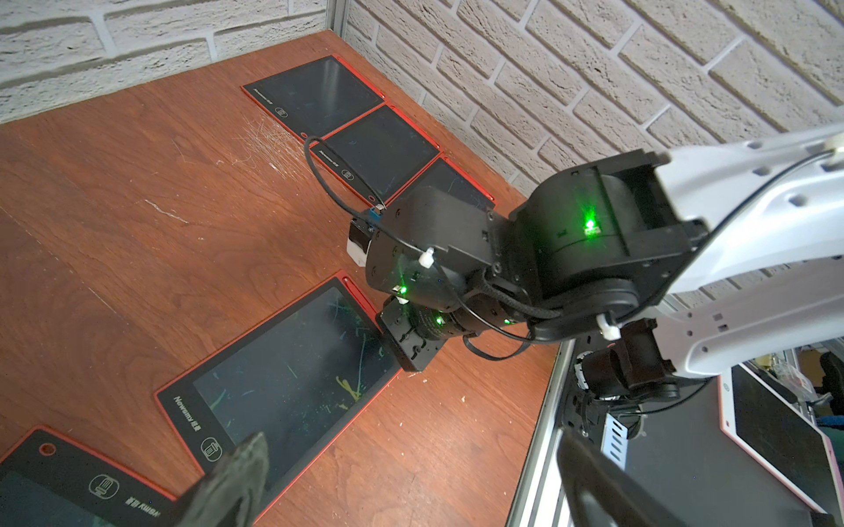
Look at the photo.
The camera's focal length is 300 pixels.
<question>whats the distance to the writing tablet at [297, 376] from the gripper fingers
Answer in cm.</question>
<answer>26.3 cm</answer>
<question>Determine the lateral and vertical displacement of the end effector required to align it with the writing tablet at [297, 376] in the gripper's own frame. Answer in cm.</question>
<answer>left: 12.8 cm and down: 15.0 cm</answer>
